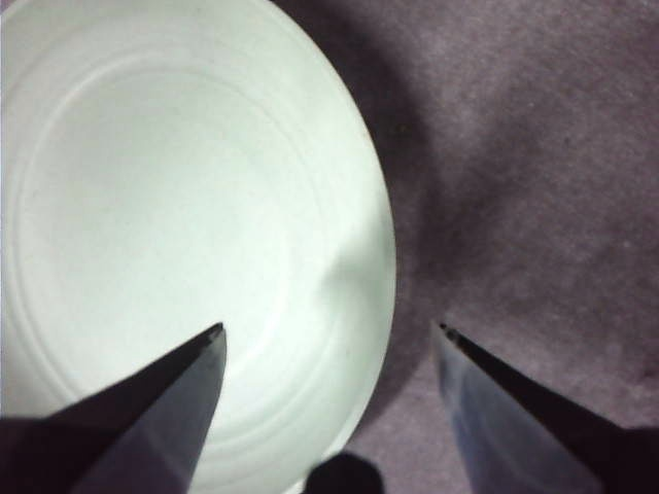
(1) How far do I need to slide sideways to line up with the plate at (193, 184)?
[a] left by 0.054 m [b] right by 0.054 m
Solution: [a]
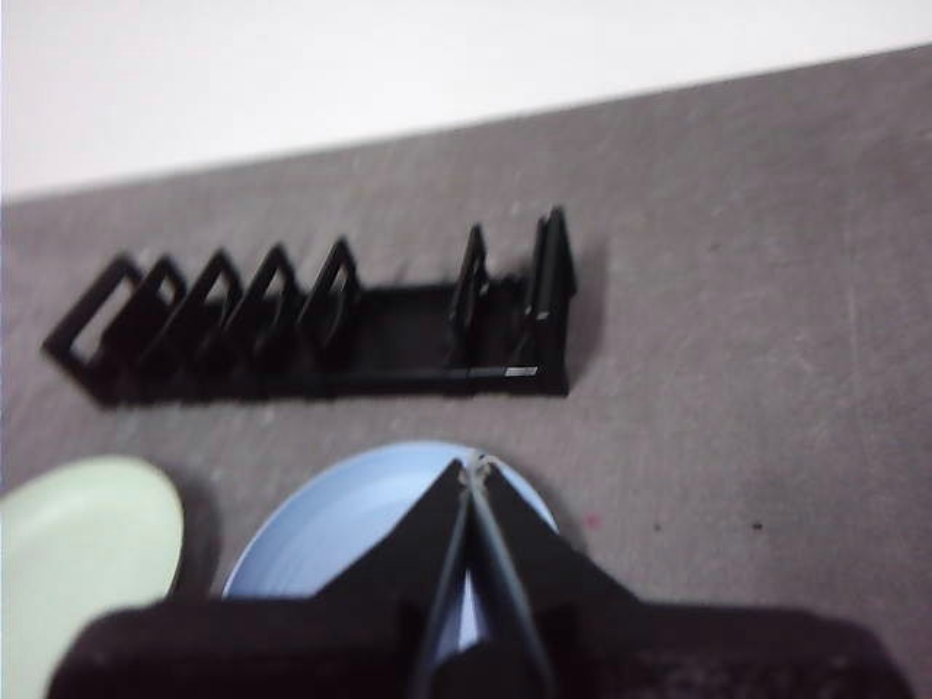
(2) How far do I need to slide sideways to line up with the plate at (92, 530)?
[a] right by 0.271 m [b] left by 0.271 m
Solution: [b]
